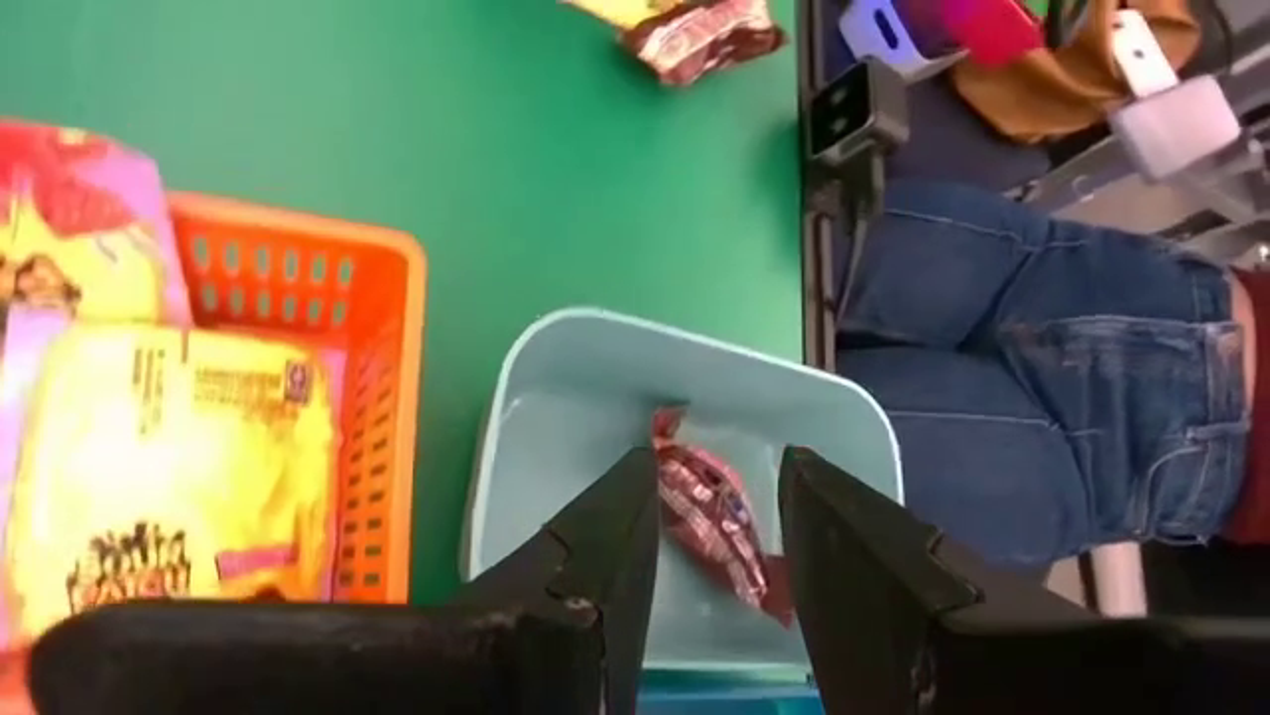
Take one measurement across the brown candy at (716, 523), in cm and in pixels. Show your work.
True size ≈ 3.1 cm
Endpoints: (687, 551), (745, 497)
Apparent size = √((745 − 687)² + (551 − 497)²) = 79 px
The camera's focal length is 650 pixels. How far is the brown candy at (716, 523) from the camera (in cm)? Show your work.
Depth = focal length × true size ÷ apparent size = 650 × 3.1 ÷ 79 = 25.5 cm
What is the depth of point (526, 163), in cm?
27.2
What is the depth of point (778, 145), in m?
0.35
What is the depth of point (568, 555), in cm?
6.7
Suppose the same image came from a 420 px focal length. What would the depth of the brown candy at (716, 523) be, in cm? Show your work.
Depth = focal length × true size ÷ apparent size = 420 × 3.1 ÷ 79 = 16.5 cm
